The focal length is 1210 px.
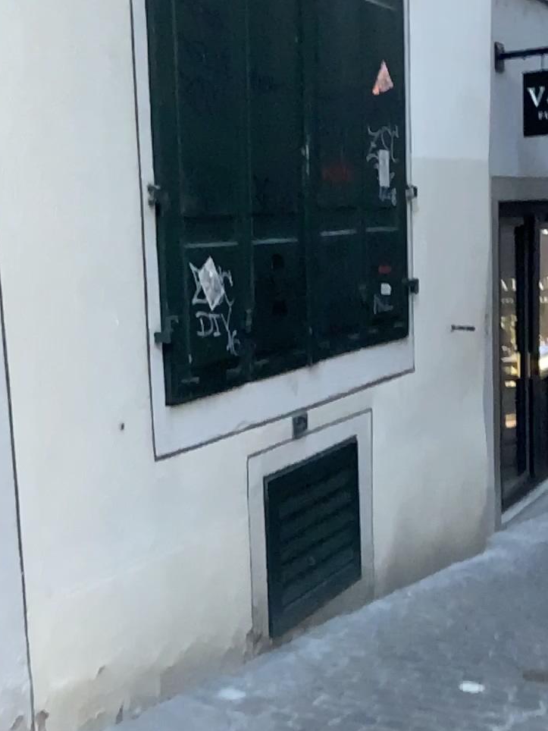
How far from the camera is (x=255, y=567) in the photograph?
4.41 metres

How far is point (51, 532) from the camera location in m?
3.29

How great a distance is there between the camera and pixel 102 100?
3.45 metres

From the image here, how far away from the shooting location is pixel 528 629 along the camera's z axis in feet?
16.3

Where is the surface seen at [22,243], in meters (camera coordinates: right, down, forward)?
(-0.65, -0.32, 3.15)

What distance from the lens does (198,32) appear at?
3879 mm

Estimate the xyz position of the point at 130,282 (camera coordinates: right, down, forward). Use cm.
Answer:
(-43, -24, 361)

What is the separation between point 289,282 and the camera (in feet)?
14.9

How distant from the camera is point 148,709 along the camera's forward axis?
3763mm

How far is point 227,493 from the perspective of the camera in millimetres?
4202

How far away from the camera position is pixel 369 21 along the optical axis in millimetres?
5082

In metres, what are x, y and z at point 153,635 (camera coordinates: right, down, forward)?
(-0.38, 0.85, 3.78)
